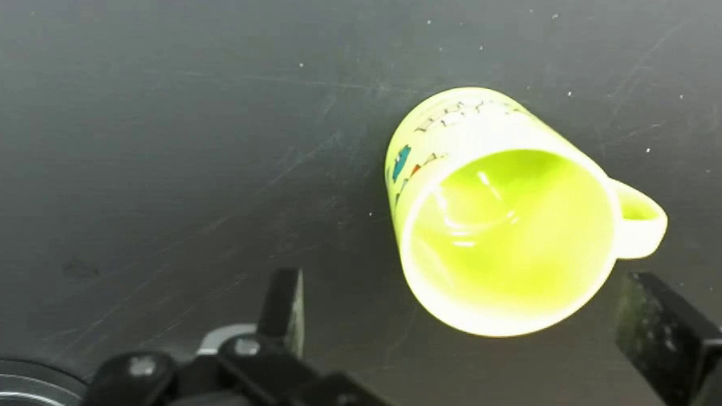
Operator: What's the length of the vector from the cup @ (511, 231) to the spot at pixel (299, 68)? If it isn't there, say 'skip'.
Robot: I'd say 13 cm.
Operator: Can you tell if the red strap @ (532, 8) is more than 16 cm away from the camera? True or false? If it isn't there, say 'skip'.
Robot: skip
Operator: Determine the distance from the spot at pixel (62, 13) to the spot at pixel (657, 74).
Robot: 29 cm
